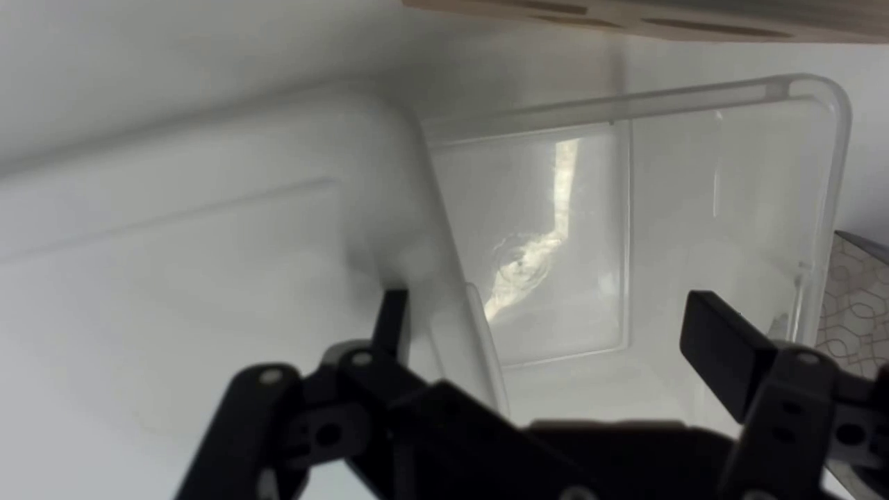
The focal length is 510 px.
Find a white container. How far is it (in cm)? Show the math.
Position in the image: (630, 200)
Endpoints: (478, 288), (829, 245)
Apparent span = √((829 - 478)² + (288 - 245)²) = 354 px
True span ≈ 21.1 cm
Distance = focal length × true span / apparent span = 510 × 21.1 / 354 = 30.4 cm
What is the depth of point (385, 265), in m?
0.155
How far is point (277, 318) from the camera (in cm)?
16.2
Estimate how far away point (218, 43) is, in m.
0.247
